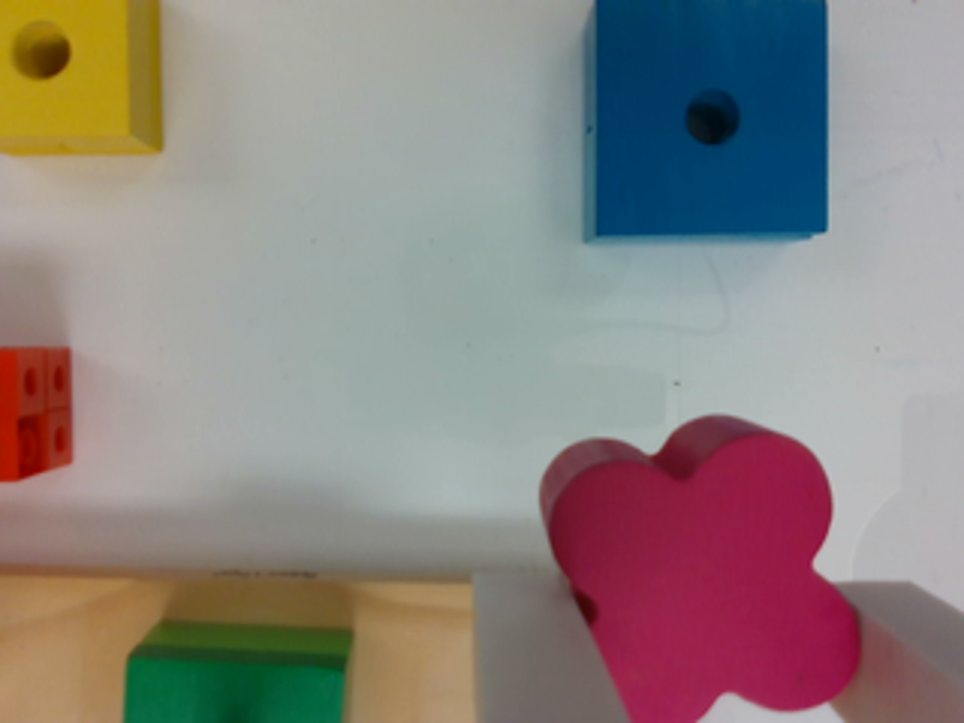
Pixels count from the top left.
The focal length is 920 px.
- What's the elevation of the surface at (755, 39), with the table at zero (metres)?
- 0.029 metres.
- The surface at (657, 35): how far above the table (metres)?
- 0.029 metres.
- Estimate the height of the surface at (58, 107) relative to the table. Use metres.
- 0.028 metres.
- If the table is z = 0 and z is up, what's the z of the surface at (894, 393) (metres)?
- 0.000 metres.
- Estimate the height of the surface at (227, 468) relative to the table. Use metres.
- 0.000 metres.
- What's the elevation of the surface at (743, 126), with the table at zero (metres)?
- 0.029 metres.
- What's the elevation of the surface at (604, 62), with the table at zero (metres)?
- 0.029 metres.
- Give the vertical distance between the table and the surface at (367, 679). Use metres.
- 0.015 metres.
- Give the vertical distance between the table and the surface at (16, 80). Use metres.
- 0.028 metres.
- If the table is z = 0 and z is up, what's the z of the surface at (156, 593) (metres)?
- 0.017 metres.
